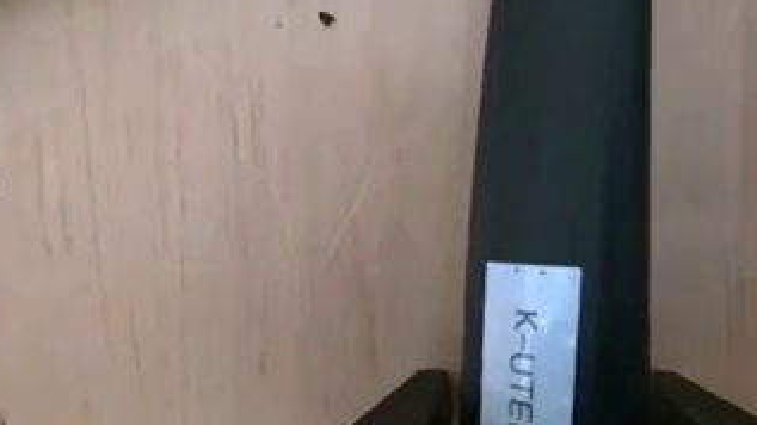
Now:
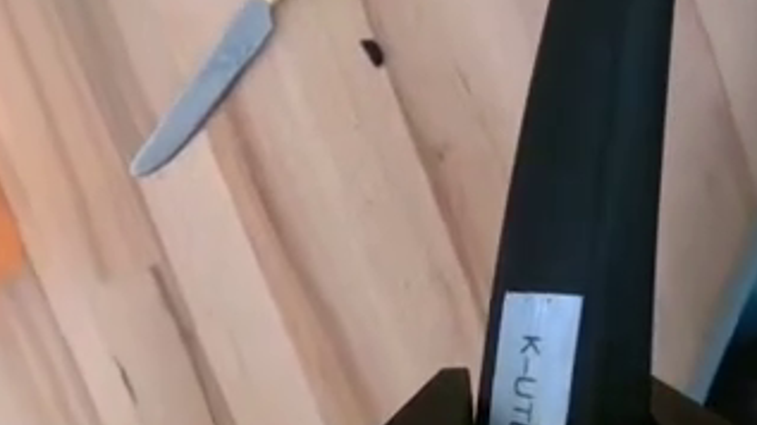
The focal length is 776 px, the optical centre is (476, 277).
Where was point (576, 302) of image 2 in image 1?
moved
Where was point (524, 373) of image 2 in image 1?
moved
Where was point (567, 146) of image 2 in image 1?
moved
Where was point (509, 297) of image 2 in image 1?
moved
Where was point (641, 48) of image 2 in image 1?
moved
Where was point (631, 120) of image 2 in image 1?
moved
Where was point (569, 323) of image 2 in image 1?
moved
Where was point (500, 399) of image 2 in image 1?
moved
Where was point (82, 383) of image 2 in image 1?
out of view
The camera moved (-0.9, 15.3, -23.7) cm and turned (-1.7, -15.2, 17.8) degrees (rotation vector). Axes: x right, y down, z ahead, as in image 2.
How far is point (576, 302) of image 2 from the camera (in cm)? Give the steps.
Same point in image 1: it moved, so can't triangulate
Depth by eye: about 8.5 cm
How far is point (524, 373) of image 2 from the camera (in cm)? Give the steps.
Same point in image 1: it moved, so can't triangulate
Depth by eye: about 8.5 cm
